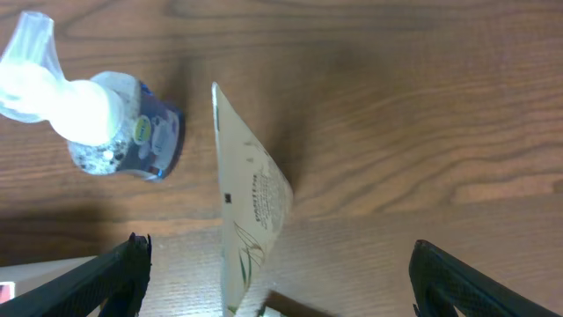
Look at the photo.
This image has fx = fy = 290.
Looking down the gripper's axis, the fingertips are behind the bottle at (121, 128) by 0.12 m.
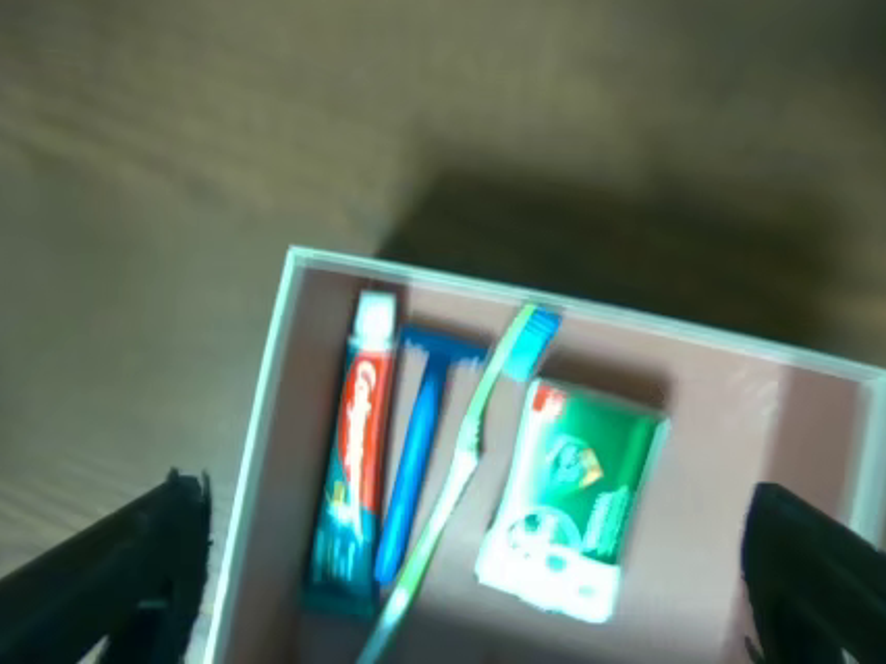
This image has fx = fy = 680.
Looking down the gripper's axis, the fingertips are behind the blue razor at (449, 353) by 0.18 m.
